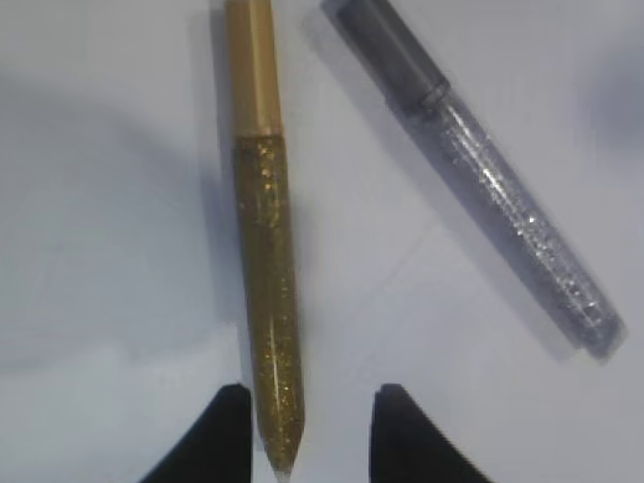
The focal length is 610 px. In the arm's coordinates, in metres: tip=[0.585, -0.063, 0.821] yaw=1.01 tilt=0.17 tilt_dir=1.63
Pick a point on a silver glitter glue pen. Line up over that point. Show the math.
Silver glitter glue pen: pixel (488, 189)
Where the gripper would land: (287, 336)
Error right in the image ≈ 0.057 m
Error up in the image ≈ 0.039 m
Image right, in the arm's axes = (cos(yaw), sin(yaw)) = (cos(1.01), sin(1.01)) = (0.532, 0.847)
Image up, in the arm's axes = (-sin(yaw), cos(yaw)) = (-0.847, 0.532)
Move = error right × image right + error up × image up = 0.057 × (0.532, 0.847) + 0.039 × (-0.847, 0.532) = (-0.003, 0.069) m
Goal = tip + move = (0.585, -0.063) + (-0.003, 0.069) = (0.582, 0.006) m
Length of the move = √((-0.003)² + 0.069²) = 0.069 m
Already lined up (within 0.02 m)? 0.069 ≥ 0.02, so no
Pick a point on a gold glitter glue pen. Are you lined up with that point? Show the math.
Gold glitter glue pen: pixel (268, 240)
Where the gripper would land: (287, 336)
Error right in the image ≈ -0.005 m
Error up in the image ≈ 0.027 m
Image right, in the arm's axes = (cos(yaw), sin(yaw)) = (cos(1.01), sin(1.01)) = (0.532, 0.847)
Image up, in the arm's axes = (-sin(yaw), cos(yaw)) = (-0.847, 0.532)
Move = error right × image right + error up × image up = -0.005 × (0.532, 0.847) + 0.027 × (-0.847, 0.532) = (-0.026, 0.010) m
Goal = tip + move = (0.585, -0.063) + (-0.026, 0.010) = (0.559, -0.053) m
Length of the move = √((-0.026)² + 0.010²) = 0.028 m
Lined up (within 0.02 m)? 0.028 ≥ 0.02, so no
